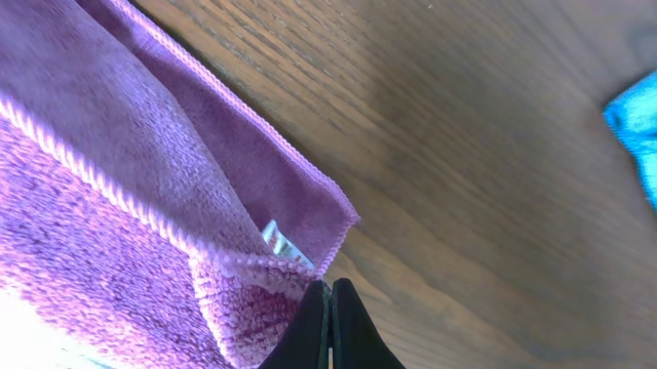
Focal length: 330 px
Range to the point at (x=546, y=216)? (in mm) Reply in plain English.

The estimated depth of the point at (x=546, y=216) from the camera is 226 millimetres.

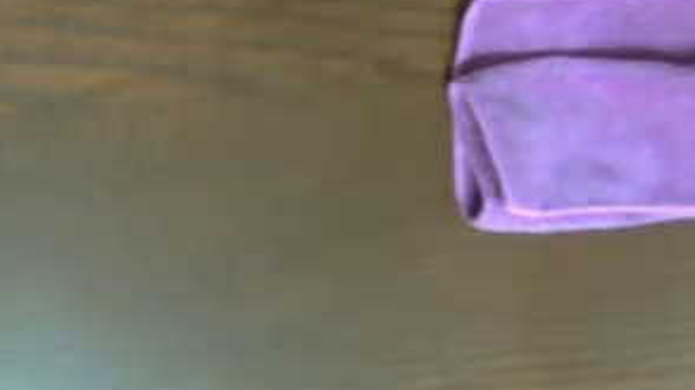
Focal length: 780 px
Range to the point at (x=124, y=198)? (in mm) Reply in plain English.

The estimated depth of the point at (x=124, y=198) from the camera is 350 millimetres.

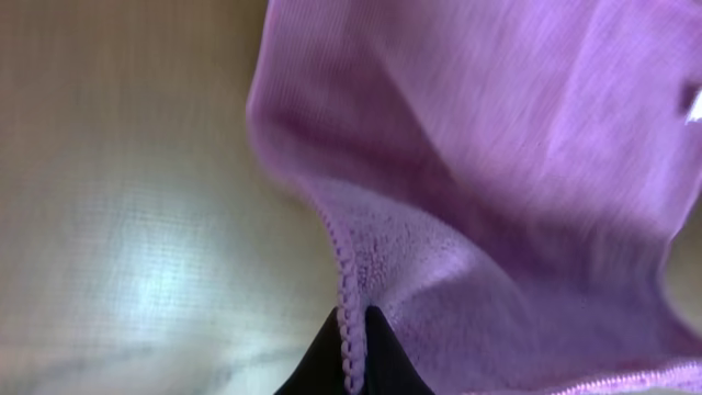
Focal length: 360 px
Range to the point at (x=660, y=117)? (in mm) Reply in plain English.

The estimated depth of the point at (x=660, y=117) from the camera is 231 millimetres.

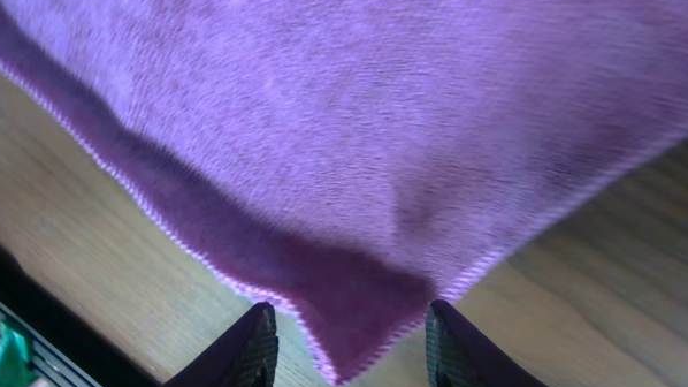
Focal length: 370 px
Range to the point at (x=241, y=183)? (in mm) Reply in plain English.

The estimated depth of the point at (x=241, y=183) from the camera is 141 millimetres.

